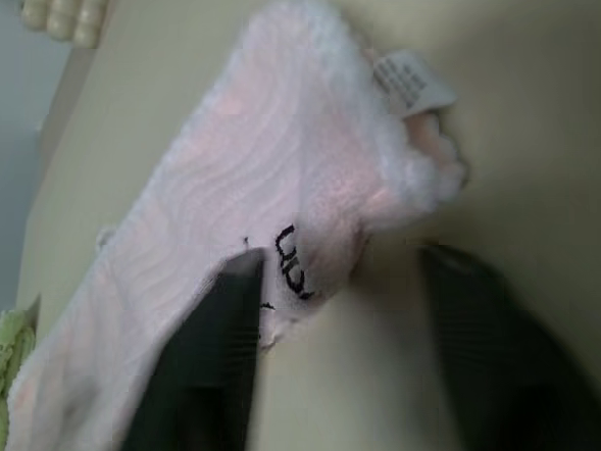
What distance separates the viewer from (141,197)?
20.8cm

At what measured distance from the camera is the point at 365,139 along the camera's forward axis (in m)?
0.09

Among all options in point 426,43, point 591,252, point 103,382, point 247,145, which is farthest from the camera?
point 103,382

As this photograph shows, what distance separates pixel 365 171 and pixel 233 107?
0.262 ft

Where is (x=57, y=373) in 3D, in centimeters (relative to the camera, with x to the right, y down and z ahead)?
(-16.9, 10.3, 27.8)

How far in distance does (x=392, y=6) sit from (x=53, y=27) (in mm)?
488

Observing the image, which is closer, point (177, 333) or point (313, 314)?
point (177, 333)

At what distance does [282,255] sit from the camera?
107mm

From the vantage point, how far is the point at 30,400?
290 millimetres

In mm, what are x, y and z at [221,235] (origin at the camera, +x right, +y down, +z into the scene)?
(-29, 4, 150)

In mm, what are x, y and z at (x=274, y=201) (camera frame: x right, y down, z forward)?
(-8, -7, 125)

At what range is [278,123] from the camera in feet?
0.42

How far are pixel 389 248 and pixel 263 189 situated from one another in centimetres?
5.5

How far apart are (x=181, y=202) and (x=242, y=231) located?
0.05 metres

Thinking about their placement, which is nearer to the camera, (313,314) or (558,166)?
(558,166)

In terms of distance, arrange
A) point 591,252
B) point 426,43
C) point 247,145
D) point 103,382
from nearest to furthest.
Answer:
1. point 591,252
2. point 426,43
3. point 247,145
4. point 103,382

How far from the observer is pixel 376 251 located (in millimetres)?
93

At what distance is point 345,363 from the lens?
0.10 meters

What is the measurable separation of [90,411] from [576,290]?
0.25 metres

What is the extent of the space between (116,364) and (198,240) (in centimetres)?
10.0

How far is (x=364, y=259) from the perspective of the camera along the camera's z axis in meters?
0.10

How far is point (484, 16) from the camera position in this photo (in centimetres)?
8.4

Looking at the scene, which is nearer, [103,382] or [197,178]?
[197,178]
